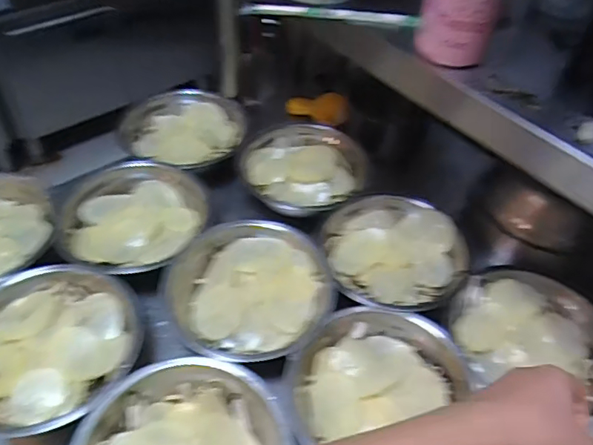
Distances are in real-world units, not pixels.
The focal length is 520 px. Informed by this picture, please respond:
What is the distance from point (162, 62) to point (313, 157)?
1.444 m

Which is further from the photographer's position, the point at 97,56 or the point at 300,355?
the point at 97,56

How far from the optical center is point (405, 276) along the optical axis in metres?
0.647

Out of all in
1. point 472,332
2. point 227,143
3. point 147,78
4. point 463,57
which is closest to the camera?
point 463,57

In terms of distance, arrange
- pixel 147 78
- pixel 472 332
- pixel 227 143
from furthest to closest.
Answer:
pixel 147 78, pixel 227 143, pixel 472 332

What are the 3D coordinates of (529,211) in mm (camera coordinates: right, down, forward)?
(302, -14, 668)

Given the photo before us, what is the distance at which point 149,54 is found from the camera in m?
1.949

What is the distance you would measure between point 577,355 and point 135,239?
54.0 centimetres

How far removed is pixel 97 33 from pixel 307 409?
1.625 m

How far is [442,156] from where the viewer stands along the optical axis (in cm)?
80.2

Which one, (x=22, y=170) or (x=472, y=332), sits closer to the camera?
(x=472, y=332)

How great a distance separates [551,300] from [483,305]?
90 mm

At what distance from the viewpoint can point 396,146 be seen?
2.807 ft

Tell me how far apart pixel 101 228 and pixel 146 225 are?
5.5cm

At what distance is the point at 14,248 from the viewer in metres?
0.661

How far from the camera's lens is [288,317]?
605 millimetres

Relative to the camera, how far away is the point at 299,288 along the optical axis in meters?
0.626

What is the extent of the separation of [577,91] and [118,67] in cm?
174.5

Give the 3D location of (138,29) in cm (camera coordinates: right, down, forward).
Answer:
(-55.9, -68.6, 186.3)

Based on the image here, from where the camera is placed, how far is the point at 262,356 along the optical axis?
55.5 centimetres

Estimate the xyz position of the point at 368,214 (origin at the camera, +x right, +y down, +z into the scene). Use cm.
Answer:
(9.8, -1.1, 70.6)

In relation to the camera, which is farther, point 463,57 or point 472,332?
point 472,332

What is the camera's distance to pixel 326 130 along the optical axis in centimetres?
78.3
